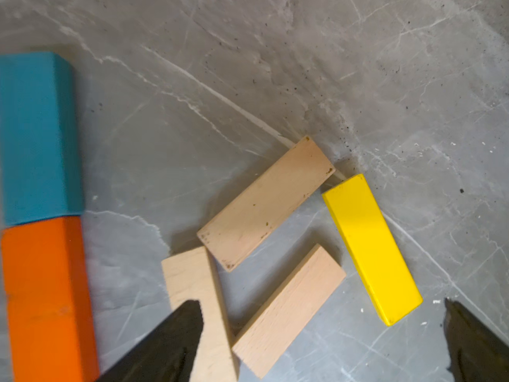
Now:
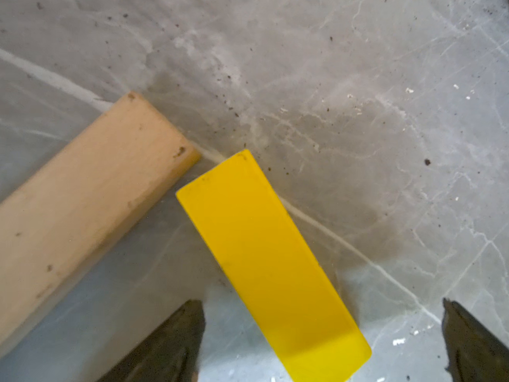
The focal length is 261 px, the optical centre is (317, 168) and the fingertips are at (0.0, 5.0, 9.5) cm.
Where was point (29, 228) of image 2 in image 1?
[259, 202]
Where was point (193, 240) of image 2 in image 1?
[323, 221]
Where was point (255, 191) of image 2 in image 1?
[365, 198]
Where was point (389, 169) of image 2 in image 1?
[437, 193]
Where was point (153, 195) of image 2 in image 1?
[312, 192]
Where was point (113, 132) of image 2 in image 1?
[298, 156]
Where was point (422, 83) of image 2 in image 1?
[461, 140]
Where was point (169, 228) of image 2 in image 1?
[311, 212]
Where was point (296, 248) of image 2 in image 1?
[385, 233]
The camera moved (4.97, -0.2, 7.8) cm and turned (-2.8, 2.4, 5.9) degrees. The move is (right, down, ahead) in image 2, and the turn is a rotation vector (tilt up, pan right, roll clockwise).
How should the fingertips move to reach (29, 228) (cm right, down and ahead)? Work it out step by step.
Same point in image 1: (259, 202)
Lens distortion: small
Without the rotation = (259, 202) rotated by (2.8, -2.4, -5.9) degrees = (251, 196)
Disparity in x = 251 − 29 = 222 px
Pixels from centre = 251 − 317 = -66 px
Depth = (focal length × move right − pixels from centre × move ahead) / disparity = (261 × 4.97 − (-66) × 7.8) / 222 = (1297.17 − (-514.8)) / 222 = 1811.97 / 222 = 8.2 cm
Right of the camera = (x − centre x) × depth / focal length = (29 − 317) × 8.2 / 261 = -9.0 cm
Down from the camera = (y − centre y) × depth / focal length = (228 − 168) × 8.2 / 261 = 1.9 cm
From the fingertips = (right, down, depth) − fingertips = (-9.0, 1.9, 8.2) − (0.0, 5.0, 9.5) = (-9.0, -3.1, -1.3) cm
Between the fingers? no
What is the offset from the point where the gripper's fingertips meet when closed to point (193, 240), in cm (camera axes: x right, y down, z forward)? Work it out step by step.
Same point in image 1: (323, 221)
Lens distortion: small
Without the rotation = (323, 221) rotated by (2.8, -2.4, -5.9) degrees = (317, 208)
Disparity in x = 317 − 193 = 124 px
Pixels from centre = 317 − 317 = 0 px
Depth = (focal length × move right − pixels from centre × move ahead) / disparity = (261 × 4.97 − 0 × 7.8) / 124 = (1297.17 − 0) / 124 = 1297.17 / 124 = 10.5 cm
Right of the camera ≈ -5.0 cm
Down from the camera ≈ 2.7 cm
From the fingertips = (right, down, depth) − fingertips = (-5.0, 2.7, 10.5) − (0.0, 5.0, 9.5) = (-5.0, -2.3, 1.0) cm
Between the fingers? no
